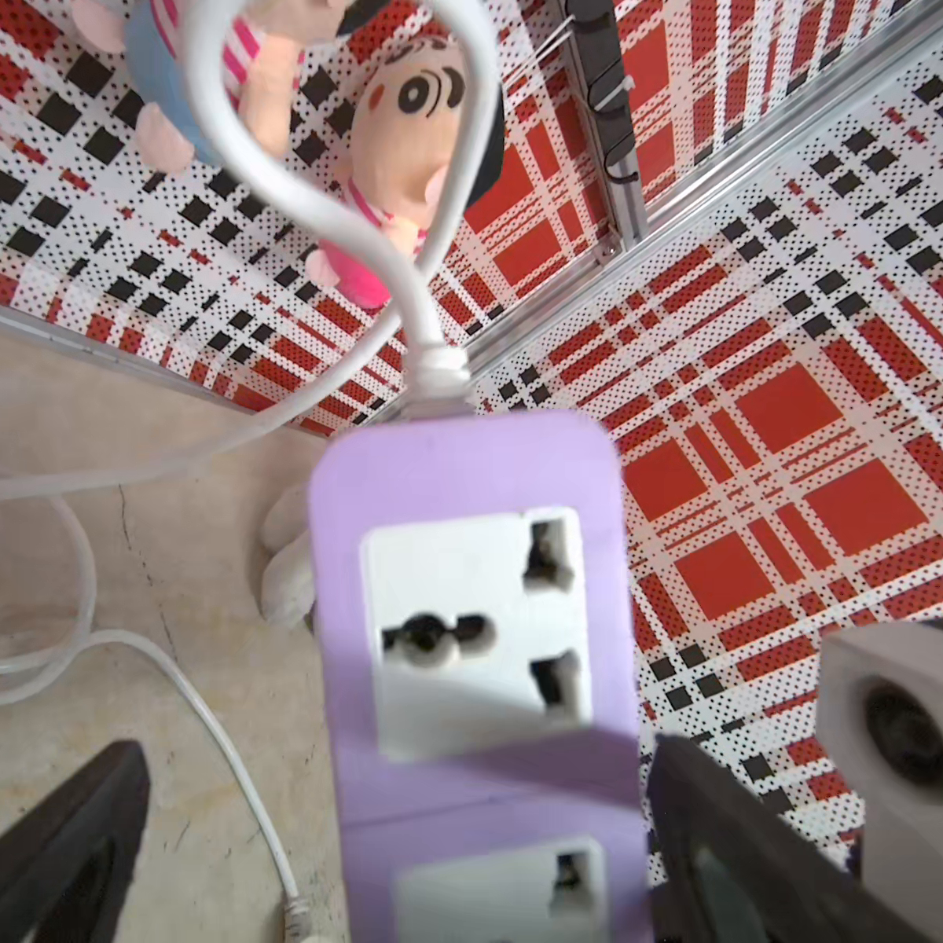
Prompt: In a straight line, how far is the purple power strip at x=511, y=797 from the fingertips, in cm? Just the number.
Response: 2.4

